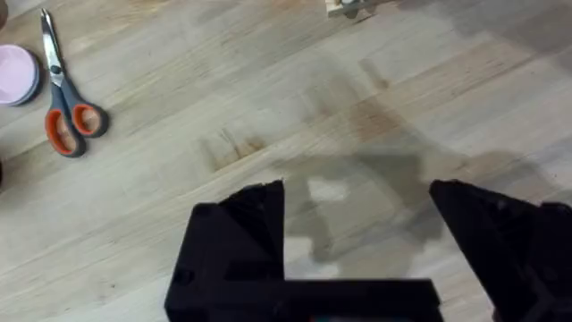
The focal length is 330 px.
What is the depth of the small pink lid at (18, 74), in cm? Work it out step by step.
Actual size ≈ 7.4 cm
Edges: (18, 47), (18, 103)
Size in the image = 103 - 47 = 56 px
Distance from the camera = focal length * actual size / size in the image = 330 * 7.4 / 56 = 43.6 cm
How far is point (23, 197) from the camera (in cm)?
43.2
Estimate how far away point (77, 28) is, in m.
0.44
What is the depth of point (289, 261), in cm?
38.8
